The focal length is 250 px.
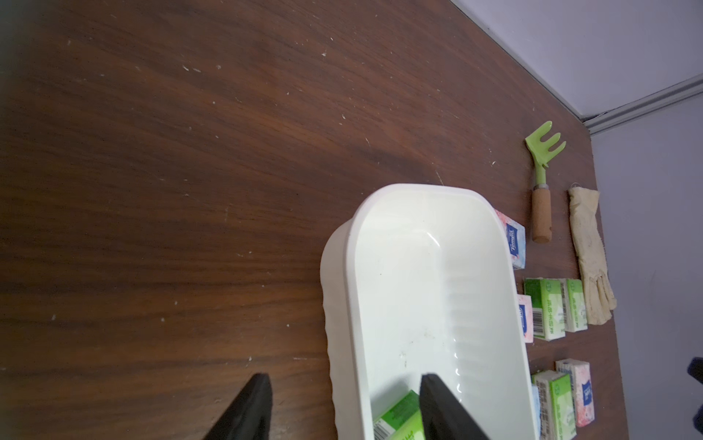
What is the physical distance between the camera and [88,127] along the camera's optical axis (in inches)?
5.22

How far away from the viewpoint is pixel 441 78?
311 mm

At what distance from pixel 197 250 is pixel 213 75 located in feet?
0.369

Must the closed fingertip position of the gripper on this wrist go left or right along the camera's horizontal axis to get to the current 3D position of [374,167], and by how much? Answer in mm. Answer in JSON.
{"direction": "right", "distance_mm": 21}

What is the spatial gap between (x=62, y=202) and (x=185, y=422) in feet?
0.415

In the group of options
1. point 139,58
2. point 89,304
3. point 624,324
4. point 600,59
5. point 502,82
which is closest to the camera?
point 89,304

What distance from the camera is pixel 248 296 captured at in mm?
163

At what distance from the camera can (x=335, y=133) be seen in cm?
21.6

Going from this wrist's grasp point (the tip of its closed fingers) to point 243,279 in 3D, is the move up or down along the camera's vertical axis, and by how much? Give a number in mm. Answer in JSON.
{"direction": "up", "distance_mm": 23}

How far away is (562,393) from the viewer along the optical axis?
31.0cm

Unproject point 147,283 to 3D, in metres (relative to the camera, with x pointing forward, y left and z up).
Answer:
(0.137, 0.114, -0.025)

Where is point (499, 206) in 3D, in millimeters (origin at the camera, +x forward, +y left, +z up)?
(346, -208, 37)

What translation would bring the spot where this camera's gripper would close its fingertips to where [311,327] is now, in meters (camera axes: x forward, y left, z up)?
(0.087, 0.030, -0.013)

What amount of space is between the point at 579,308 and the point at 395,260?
1.138 feet

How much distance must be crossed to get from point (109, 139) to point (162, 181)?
3.1 cm

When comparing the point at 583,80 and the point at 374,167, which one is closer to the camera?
the point at 374,167

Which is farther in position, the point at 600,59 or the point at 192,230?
the point at 600,59

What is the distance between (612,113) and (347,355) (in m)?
0.827

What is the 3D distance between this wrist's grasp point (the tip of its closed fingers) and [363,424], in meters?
0.055

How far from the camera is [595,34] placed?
0.406 metres

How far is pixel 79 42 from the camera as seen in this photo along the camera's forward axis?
135 millimetres

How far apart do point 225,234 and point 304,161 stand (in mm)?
79

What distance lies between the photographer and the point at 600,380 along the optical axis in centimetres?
46.0

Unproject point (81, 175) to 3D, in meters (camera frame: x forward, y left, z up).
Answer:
(0.129, 0.141, 0.029)

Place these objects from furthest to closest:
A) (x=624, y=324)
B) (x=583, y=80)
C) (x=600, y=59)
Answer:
(x=624, y=324) → (x=583, y=80) → (x=600, y=59)

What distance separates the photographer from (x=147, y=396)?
0.131 m
